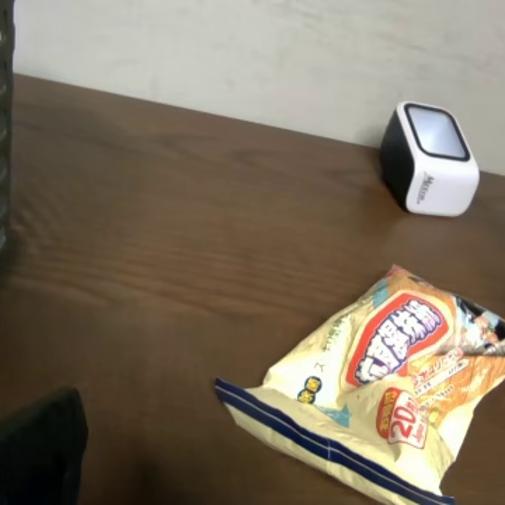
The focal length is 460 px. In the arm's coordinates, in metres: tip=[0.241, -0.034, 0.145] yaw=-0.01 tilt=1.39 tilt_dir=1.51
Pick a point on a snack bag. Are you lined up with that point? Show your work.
Snack bag: at (359, 406)
Where the gripper would land, going straight down: below the picture
Offset right in the picture ≈ 0.070 m
Offset up in the picture ≈ 0.098 m
Picture right, in the arm's axes = (cos(yaw), sin(yaw)) = (cos(-0.01), sin(-0.01)) = (1.000, -0.010)
Picture up, in the arm's axes = (-sin(yaw), cos(yaw)) = (0.010, 1.000)
Move = offset right × picture right + offset up × picture up = 0.070 × (1.000, -0.010) + 0.098 × (0.010, 1.000) = (0.071, 0.097) m
New position = tip + move = (0.241, -0.034) + (0.071, 0.097) = (0.312, 0.063) m
Length of the move = √(0.071² + 0.097²) = 0.120 m
Lined up (within 0.02 m)? 0.120 ≥ 0.02, so no
